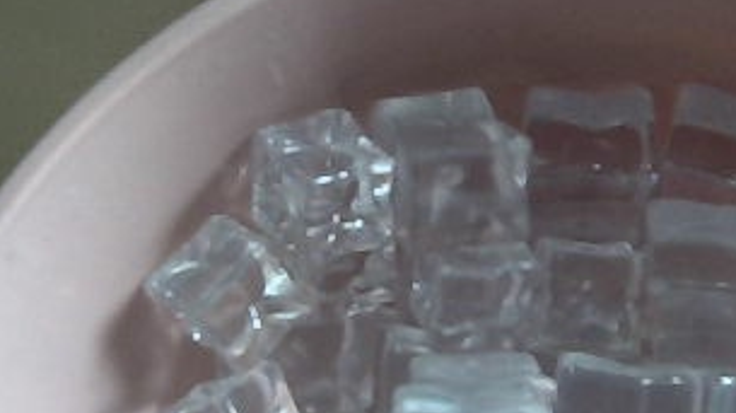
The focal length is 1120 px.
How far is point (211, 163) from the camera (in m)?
0.183
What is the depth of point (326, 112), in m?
0.190
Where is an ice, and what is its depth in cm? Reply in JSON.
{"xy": [225, 283], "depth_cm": 19.2}
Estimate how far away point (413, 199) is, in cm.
19.4
